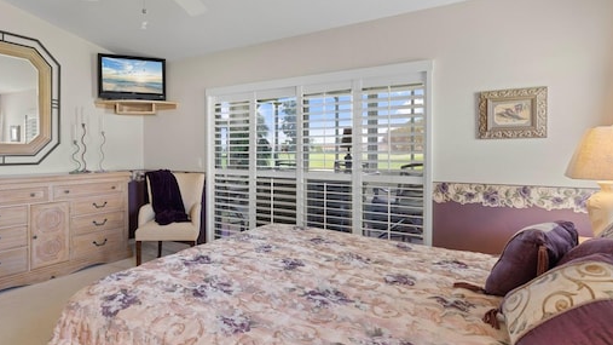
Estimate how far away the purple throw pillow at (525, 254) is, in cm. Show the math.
Edge pixels: (484, 287), (578, 232)
Actual size ~ 42.7 cm
Size in pixels = sqrt((578 - 484)**2 + (287 - 232)**2) = 109 px
Focal length ~ 350 px
Depth = focal length * actual size / size in pixels = 350 * 42.7 / 109 = 137.1 cm
